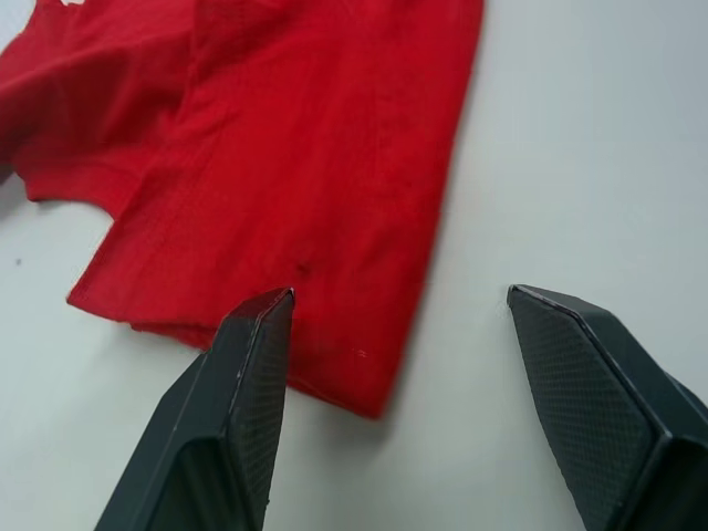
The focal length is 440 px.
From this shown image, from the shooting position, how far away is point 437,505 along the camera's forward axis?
9.2 cm

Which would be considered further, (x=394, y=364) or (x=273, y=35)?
(x=273, y=35)

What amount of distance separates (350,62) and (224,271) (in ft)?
0.240

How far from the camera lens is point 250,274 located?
0.375 feet

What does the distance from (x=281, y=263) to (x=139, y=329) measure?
4.8cm

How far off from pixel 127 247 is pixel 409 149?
0.295 ft

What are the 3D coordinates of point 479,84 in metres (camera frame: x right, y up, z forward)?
(0.041, 0.059, 0.141)

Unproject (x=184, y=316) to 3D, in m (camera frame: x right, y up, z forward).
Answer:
(-0.045, -0.014, 0.114)

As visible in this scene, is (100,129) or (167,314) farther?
(100,129)

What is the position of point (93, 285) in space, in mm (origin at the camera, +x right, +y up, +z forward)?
(-80, -6, 132)

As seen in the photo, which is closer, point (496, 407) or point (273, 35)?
point (496, 407)

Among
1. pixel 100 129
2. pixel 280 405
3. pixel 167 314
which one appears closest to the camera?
pixel 280 405

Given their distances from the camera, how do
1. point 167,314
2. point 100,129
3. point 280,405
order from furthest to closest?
point 100,129 > point 167,314 > point 280,405

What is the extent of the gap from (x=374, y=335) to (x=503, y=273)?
0.041 m

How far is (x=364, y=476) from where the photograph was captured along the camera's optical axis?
0.100 m

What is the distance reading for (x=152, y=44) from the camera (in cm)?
15.5

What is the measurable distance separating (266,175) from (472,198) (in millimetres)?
61

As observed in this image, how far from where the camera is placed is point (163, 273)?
0.123 meters

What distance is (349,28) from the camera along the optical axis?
0.137m

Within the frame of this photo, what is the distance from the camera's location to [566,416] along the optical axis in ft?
0.244

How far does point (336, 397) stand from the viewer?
96 millimetres

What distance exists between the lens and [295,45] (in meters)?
0.143

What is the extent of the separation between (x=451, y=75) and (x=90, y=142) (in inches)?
5.42
